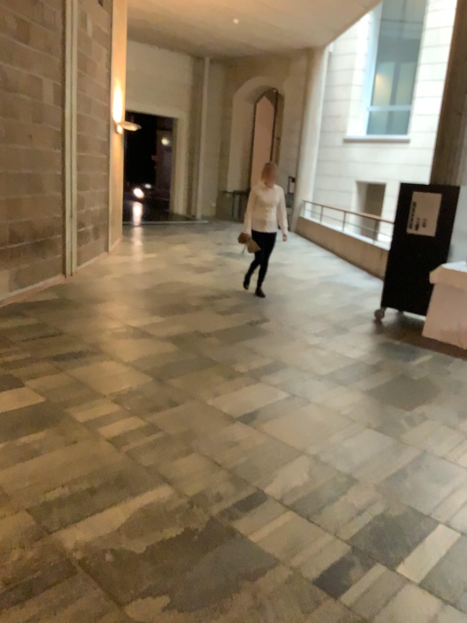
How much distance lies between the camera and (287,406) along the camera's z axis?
139 inches

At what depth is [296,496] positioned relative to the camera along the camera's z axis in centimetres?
252

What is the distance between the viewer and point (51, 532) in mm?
2148

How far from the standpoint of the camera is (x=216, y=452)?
9.41ft

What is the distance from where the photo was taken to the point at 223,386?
375cm

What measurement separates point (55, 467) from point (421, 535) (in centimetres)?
174

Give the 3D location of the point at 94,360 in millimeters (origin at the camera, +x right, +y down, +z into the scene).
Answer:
(-1087, 393, 4074)

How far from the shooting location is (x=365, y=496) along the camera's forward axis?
2.56 metres

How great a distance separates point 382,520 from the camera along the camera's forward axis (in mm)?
2389

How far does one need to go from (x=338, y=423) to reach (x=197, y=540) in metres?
1.44

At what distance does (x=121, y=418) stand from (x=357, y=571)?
165 cm

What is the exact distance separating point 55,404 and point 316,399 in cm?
174

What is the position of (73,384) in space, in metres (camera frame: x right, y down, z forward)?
(-1.11, 0.51, 3.60)

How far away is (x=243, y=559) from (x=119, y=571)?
0.48 metres

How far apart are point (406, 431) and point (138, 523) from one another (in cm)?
184

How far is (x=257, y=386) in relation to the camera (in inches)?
150

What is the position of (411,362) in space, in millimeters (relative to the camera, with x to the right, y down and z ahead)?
(1545, 463, 4582)

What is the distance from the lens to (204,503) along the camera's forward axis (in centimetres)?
241
